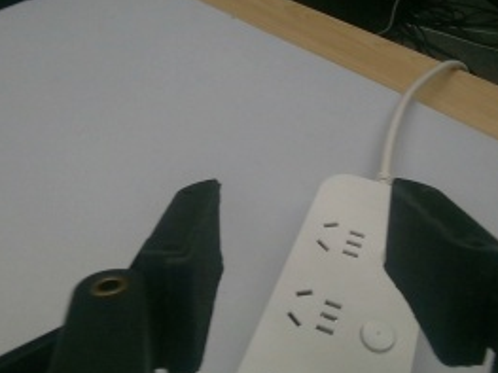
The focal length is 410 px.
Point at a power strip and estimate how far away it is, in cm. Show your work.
Location: (326, 362)
Edge pixels: (277, 286), (414, 346)
Size in pixels = sqrt((414 - 277)**2 + (346 - 286)**2) = 150 px
Real size ~ 6.4 cm
Distance from the camera = focal length * real size / size in pixels = 410 * 6.4 / 150 = 17.5 cm
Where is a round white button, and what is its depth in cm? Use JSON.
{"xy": [377, 332], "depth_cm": 17.8}
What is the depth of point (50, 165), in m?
0.29
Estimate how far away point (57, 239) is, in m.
0.25
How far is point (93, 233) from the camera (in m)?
0.25
